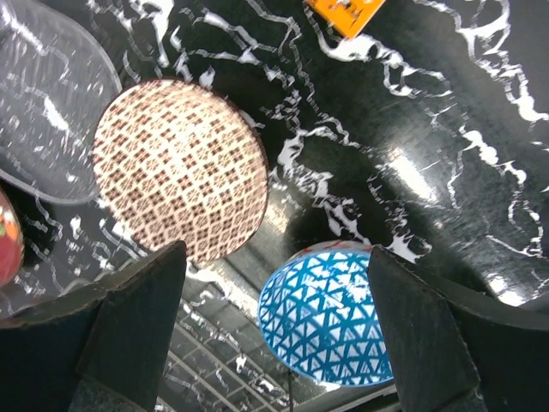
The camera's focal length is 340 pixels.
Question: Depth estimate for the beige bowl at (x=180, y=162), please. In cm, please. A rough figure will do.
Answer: The camera is 20 centimetres from the beige bowl at (x=180, y=162).

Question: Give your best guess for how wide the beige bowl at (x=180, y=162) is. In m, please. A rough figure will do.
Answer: 0.11 metres or so.

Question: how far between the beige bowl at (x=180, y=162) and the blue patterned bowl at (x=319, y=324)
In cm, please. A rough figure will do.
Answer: Looks like 15 centimetres.

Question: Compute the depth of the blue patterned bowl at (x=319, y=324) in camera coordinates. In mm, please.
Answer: Roughly 243 millimetres.

